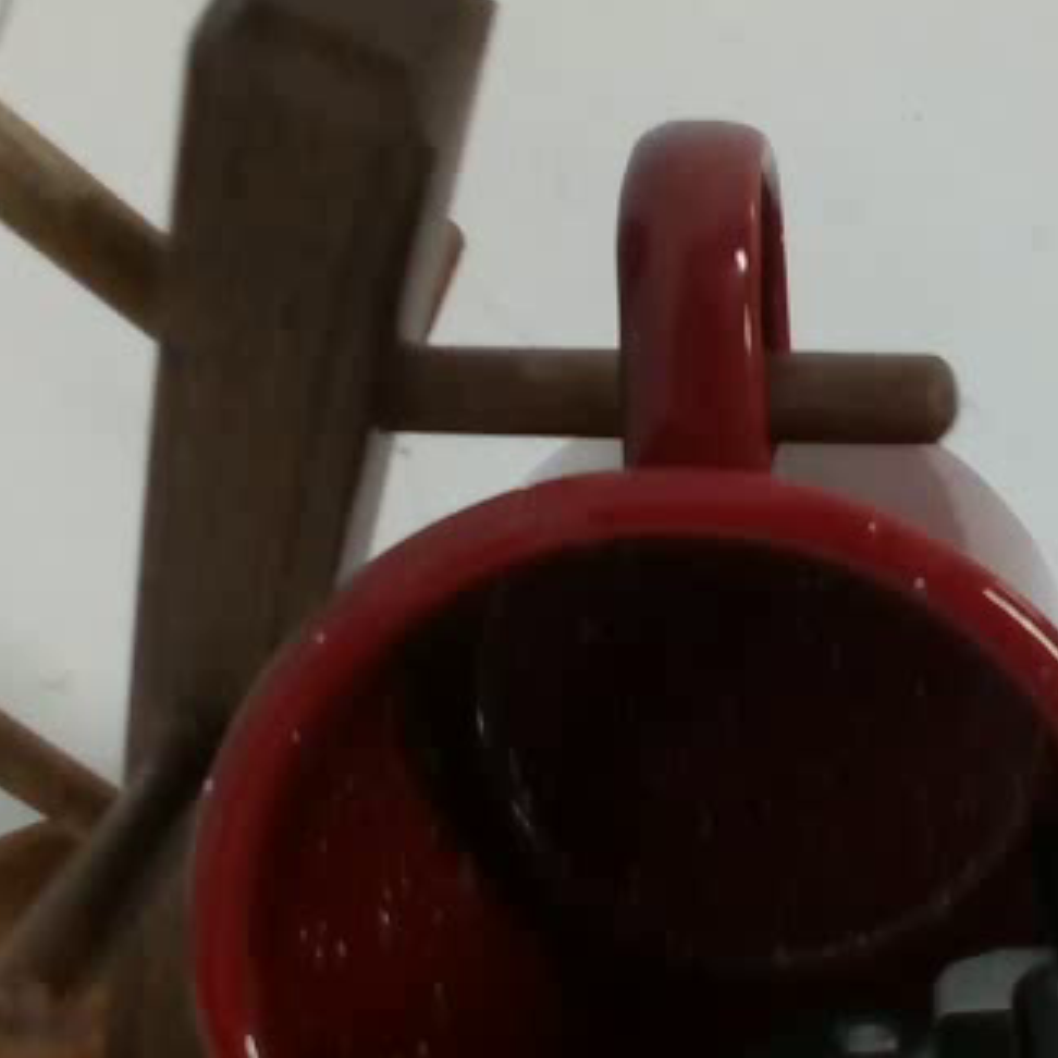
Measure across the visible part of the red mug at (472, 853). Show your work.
Actual size ~ 8.3 cm
Opposite edges: (203, 1021), (957, 552)
Size in the image = sqrt((957 - 203)**2 + (1021 - 552)**2) = 888 px
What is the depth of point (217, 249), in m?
0.190
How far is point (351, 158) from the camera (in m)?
0.180
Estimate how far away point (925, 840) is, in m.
0.254
